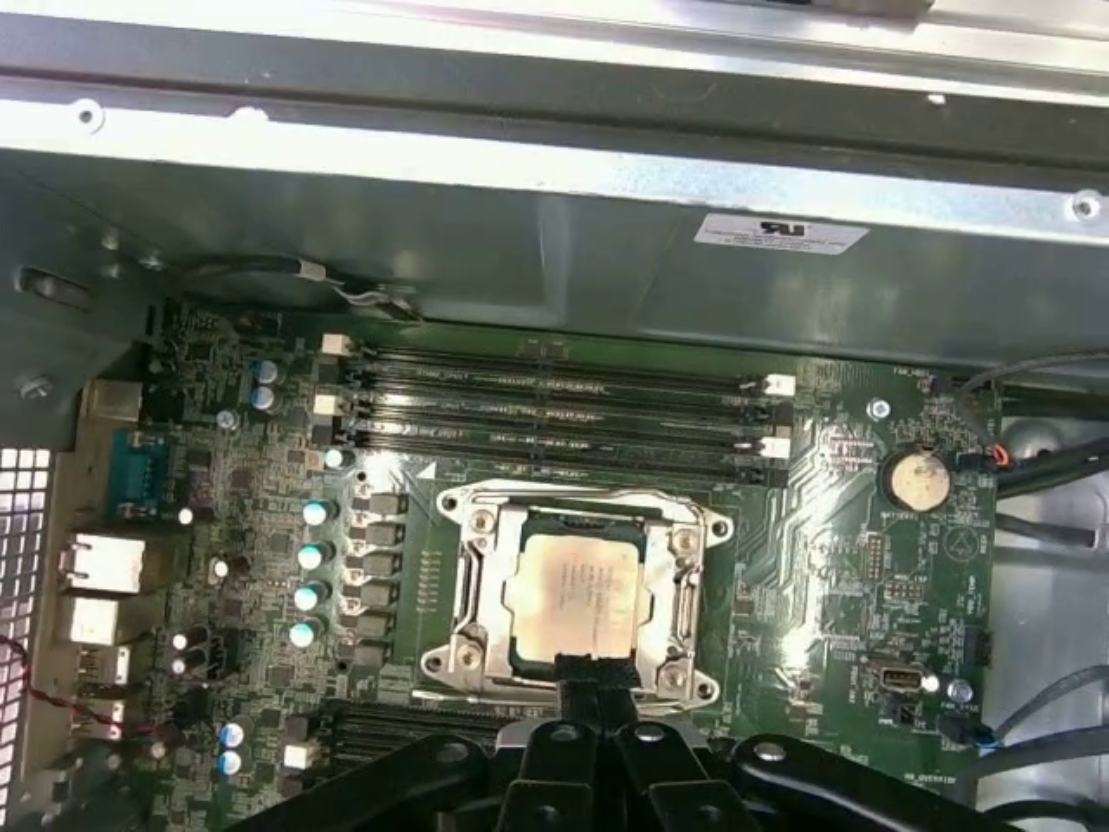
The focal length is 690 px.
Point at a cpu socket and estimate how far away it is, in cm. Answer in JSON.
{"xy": [567, 571], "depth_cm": 23.4}
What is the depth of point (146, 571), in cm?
21.9
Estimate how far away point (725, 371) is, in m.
0.24
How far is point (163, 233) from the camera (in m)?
0.18
